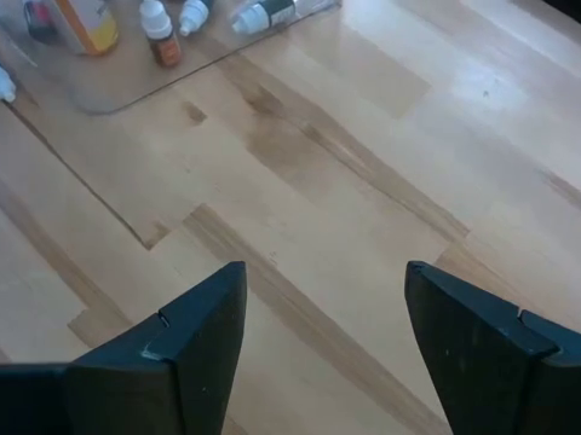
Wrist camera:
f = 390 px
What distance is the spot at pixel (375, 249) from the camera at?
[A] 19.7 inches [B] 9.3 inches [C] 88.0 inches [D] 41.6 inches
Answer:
[B]
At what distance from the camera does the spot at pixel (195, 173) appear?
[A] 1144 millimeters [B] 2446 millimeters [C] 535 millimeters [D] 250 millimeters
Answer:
[D]
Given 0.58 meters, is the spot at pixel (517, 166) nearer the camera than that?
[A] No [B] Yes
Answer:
[B]
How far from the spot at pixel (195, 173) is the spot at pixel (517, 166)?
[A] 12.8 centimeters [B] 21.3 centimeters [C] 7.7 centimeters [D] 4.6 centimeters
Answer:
[B]
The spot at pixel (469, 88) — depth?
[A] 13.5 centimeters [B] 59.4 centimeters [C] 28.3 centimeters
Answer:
[C]
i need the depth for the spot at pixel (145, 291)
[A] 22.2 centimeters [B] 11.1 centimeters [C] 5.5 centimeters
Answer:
[A]
